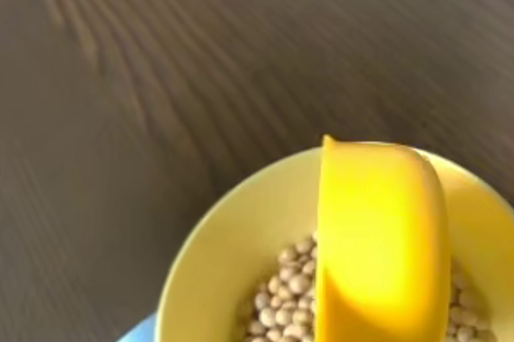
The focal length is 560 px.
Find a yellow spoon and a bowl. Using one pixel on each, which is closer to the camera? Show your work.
Yellow spoon: at (383, 253), depth ≈ 10.7 cm
Bowl: at (261, 218), depth ≈ 20.3 cm
Depths: 10.7 < 20.3
Closer: yellow spoon
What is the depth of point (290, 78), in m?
0.325
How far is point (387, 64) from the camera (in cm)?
31.1
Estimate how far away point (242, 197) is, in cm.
19.4
